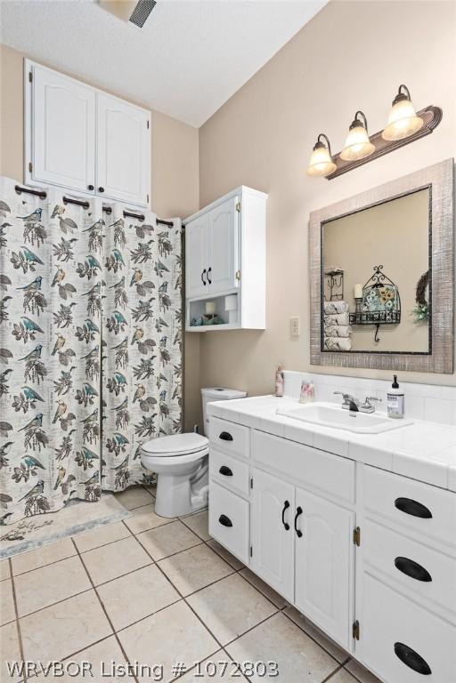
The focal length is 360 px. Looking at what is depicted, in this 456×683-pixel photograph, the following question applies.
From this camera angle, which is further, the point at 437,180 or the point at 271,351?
the point at 271,351

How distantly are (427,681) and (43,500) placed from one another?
2.20 meters

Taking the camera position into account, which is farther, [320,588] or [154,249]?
[154,249]

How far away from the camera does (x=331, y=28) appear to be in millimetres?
1957

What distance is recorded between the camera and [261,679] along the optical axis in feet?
3.96

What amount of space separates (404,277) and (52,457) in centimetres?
231

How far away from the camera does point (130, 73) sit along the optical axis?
2.56m

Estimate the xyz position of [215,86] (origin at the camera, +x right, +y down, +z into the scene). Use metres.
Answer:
(-0.09, -1.89, 2.67)

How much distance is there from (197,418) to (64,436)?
1.09 meters

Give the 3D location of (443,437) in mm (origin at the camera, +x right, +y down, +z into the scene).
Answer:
(741, 333, 1238)

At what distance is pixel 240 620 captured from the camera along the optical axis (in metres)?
1.45

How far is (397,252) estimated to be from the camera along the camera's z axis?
1.62 meters

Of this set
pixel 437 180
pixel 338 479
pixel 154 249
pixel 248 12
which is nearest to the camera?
pixel 338 479

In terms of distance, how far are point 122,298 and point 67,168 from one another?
0.96m

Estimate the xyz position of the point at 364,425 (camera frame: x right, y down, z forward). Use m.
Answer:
(0.60, 0.37, 1.58)

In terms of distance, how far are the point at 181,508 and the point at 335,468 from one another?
1.42 meters

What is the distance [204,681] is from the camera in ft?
3.92

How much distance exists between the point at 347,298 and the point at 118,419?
69.7 inches

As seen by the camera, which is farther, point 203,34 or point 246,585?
point 203,34

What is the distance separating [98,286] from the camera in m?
2.48

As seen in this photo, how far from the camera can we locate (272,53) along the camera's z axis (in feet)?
7.68

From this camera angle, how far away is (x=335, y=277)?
1.90 metres

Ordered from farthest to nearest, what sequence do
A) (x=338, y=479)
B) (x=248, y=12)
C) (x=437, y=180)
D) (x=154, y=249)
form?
1. (x=154, y=249)
2. (x=248, y=12)
3. (x=437, y=180)
4. (x=338, y=479)
